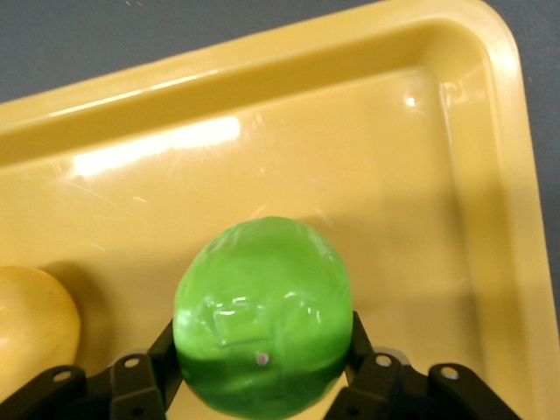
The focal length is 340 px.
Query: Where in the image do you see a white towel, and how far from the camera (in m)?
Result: I can't tell, because I don't see any white towel.
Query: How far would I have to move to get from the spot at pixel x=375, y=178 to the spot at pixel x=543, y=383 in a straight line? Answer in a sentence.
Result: The real-world distance between the spot at pixel x=375, y=178 and the spot at pixel x=543, y=383 is approximately 0.126 m.
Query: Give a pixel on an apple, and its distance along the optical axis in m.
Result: x=262, y=327, 0.117 m
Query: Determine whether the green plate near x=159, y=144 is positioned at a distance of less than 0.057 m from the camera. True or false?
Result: I can't find the green plate in this picture.
